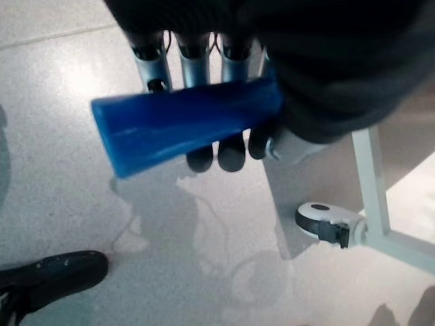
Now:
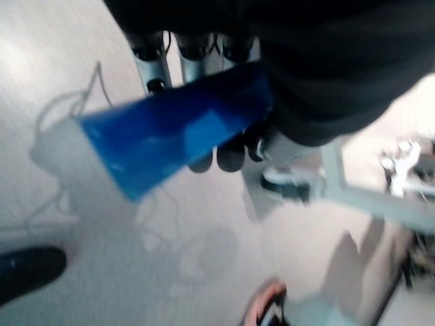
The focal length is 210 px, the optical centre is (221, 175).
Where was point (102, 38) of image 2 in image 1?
hidden
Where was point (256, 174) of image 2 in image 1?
[291, 209]
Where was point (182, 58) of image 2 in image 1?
on the gripper
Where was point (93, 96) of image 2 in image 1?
hidden
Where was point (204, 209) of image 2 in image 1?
[236, 241]
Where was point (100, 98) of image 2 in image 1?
hidden
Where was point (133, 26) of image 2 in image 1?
on the gripper
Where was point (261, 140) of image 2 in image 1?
on the gripper
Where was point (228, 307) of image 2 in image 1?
out of view
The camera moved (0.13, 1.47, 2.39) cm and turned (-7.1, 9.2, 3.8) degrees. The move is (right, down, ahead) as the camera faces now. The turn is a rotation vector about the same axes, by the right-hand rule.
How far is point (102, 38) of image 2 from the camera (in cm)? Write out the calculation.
Same point in image 1: hidden, so can't triangulate
Depth by eye ≈ 36.1 cm
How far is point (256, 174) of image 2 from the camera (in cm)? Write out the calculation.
Same point in image 1: (291, 209)
Lens distortion: small
Corrected for the turn = (291, 209) rotated by (7.1, -9.2, -3.8) degrees = (256, 178)
Shift in y = 178 − 174 = 4 px, too small to triangulate
Depth by eye ≈ 60.9 cm
